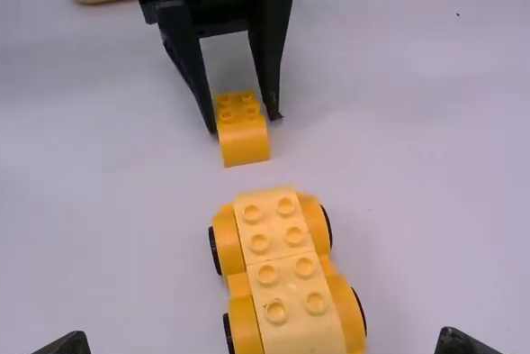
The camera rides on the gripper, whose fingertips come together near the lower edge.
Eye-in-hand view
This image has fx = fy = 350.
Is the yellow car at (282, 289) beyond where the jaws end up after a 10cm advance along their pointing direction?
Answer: no
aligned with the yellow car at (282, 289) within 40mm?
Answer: yes
